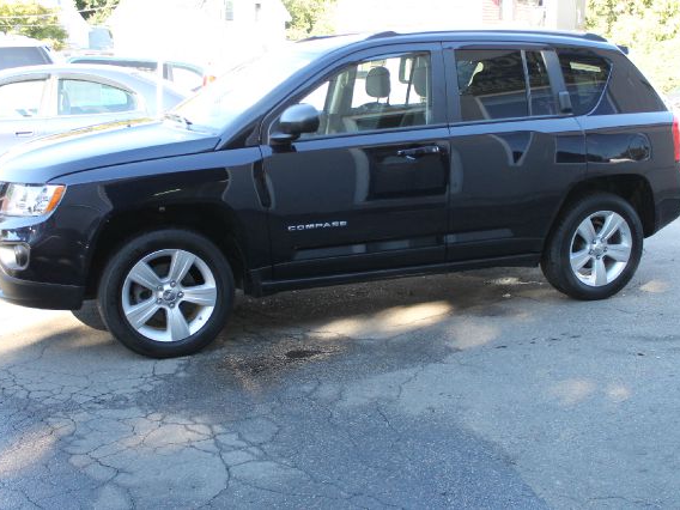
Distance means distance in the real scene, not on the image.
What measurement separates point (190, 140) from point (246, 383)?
1.45m

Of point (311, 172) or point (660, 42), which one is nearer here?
point (311, 172)

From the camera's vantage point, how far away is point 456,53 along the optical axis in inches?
216

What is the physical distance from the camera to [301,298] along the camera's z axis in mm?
6227

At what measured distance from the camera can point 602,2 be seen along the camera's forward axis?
120 ft

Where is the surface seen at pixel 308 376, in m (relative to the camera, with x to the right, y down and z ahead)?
(-0.18, 0.68, 4.74)

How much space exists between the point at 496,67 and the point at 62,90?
5.36 meters

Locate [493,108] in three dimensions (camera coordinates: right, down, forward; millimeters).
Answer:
(1019, -971, 5588)

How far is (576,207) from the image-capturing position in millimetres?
5924

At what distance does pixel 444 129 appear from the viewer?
5.38 meters

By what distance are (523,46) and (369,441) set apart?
3.12m

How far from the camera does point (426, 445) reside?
3.91 m

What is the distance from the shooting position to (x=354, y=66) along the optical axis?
5.29m

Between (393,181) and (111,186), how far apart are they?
67.1 inches

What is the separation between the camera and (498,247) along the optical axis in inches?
224

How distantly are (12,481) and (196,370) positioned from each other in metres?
1.41

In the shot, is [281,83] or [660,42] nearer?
[281,83]

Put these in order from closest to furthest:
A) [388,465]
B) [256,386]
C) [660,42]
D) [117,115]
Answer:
1. [388,465]
2. [256,386]
3. [117,115]
4. [660,42]

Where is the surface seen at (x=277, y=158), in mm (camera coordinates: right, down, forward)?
(-373, -572, 4988)

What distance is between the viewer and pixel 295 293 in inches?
249

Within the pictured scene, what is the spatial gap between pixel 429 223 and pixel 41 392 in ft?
8.30

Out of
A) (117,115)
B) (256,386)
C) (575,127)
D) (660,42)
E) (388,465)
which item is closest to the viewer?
(388,465)

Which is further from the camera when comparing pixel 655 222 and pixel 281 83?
pixel 655 222
